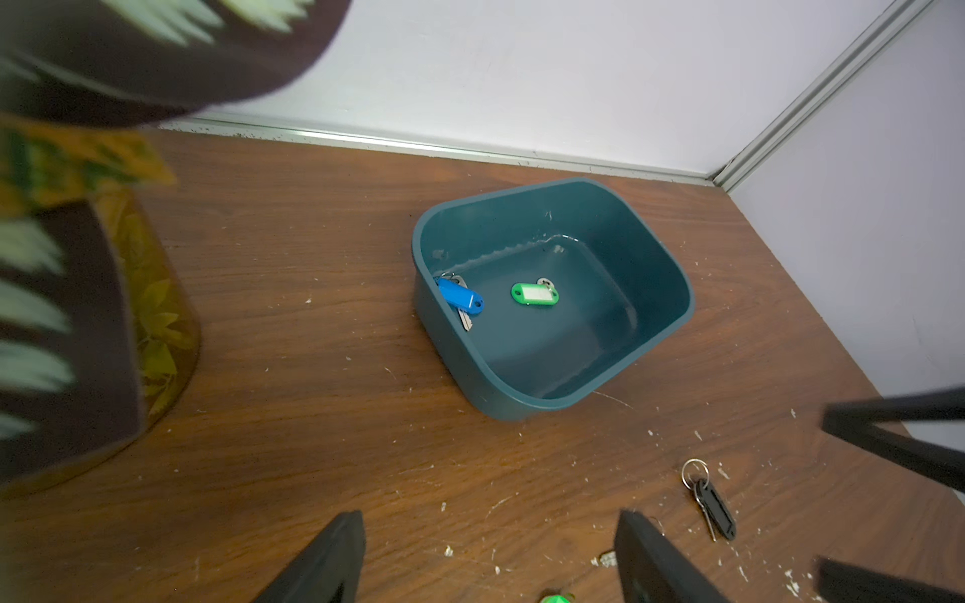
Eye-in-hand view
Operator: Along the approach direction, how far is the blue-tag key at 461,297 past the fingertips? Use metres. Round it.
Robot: around 0.21 m
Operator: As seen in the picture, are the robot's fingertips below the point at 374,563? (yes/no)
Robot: no
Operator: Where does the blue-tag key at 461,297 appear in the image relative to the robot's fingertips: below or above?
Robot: above
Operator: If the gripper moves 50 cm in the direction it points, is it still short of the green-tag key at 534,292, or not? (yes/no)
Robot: no
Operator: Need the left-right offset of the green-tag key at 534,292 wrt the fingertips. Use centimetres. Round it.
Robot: right by 5 cm
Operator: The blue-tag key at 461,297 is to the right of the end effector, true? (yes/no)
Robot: no
